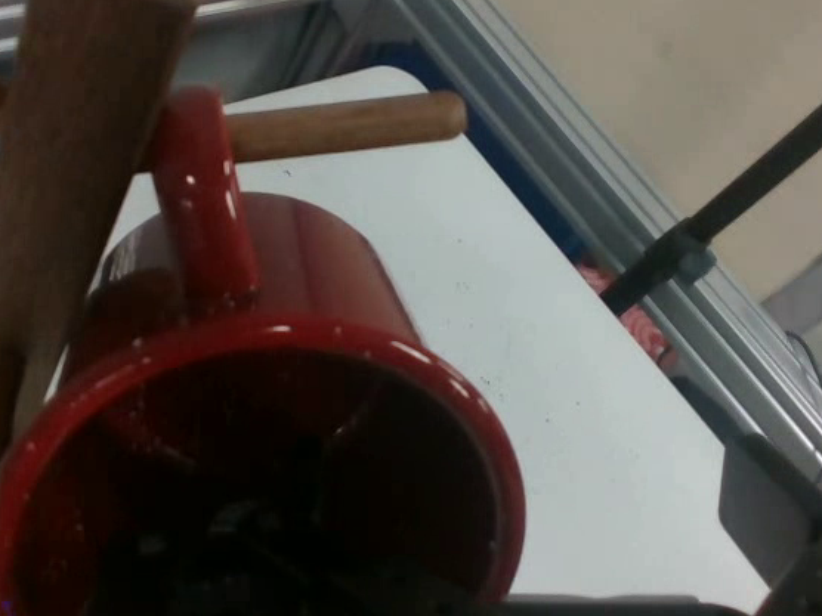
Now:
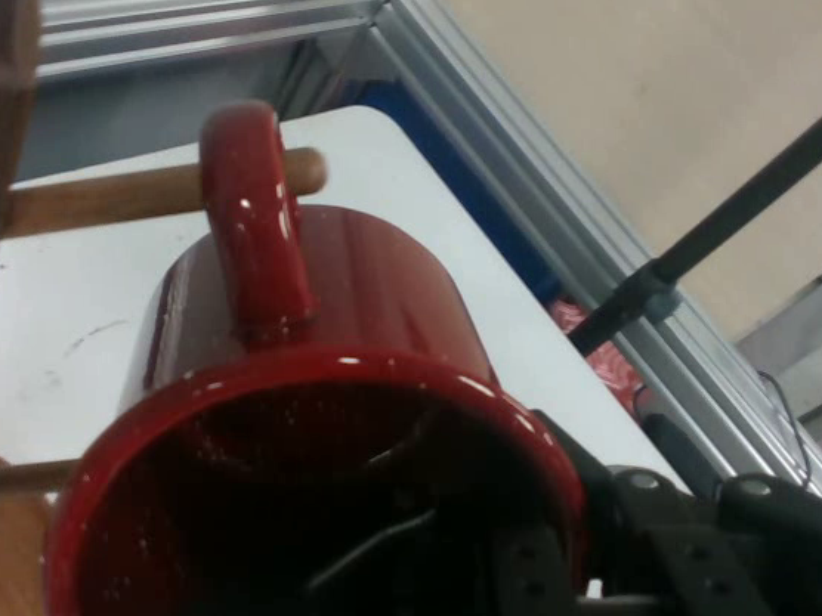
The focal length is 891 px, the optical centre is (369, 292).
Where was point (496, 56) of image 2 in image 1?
[515, 15]
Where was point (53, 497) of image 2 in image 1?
hidden
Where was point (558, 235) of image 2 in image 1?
[581, 197]
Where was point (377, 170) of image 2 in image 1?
hidden
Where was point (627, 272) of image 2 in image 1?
[655, 235]
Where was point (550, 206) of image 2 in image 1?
[574, 167]
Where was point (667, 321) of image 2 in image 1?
[697, 282]
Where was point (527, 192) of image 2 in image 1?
[549, 154]
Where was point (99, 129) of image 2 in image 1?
hidden
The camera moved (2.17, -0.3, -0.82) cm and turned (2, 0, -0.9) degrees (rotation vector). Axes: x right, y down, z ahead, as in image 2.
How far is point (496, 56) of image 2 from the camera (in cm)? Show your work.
Same point in image 1: (515, 15)
Lens distortion: small
Without the rotation = (515, 15) rotated by (-2, 0, 0.9) degrees = (518, 51)
Shift in x = 518 - 496 = 22 px
Pixels from centre = 518 - 369 = 149 px
Depth = (focal length × move right - pixels from centre × move ahead) / shift = (891 × 2.17 - 149 × (-0.82)) / 22 = (1933.47 - (-122.18)) / 22 = 2055.65 / 22 = 93.4 cm
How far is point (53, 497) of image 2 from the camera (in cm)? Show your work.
Same point in image 1: hidden, so can't triangulate
Depth ≈ 40.0 cm
